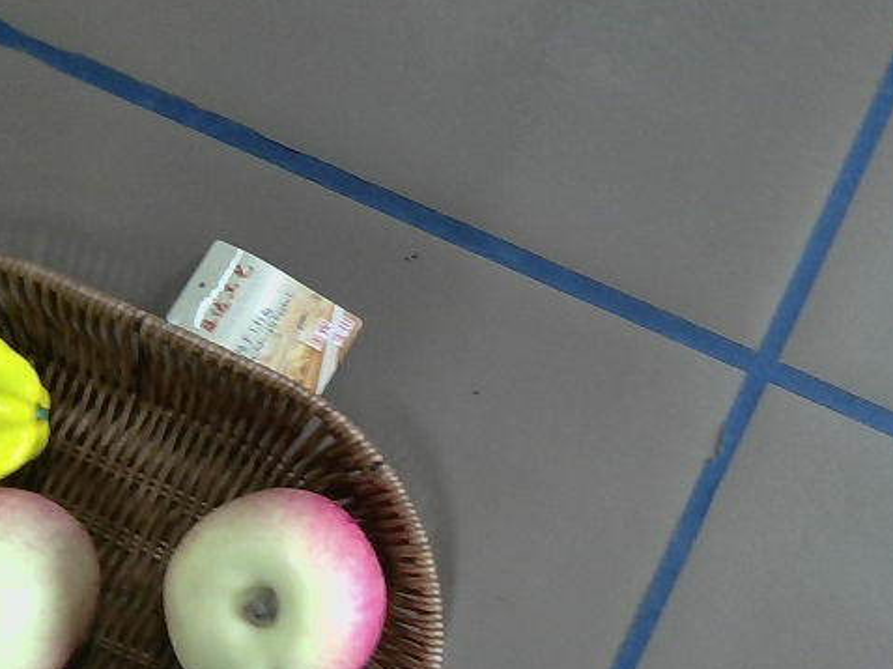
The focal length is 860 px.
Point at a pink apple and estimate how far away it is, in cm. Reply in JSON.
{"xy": [273, 587], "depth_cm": 29.6}
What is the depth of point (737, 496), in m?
0.379
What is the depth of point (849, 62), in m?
0.372
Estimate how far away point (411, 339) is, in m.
0.374
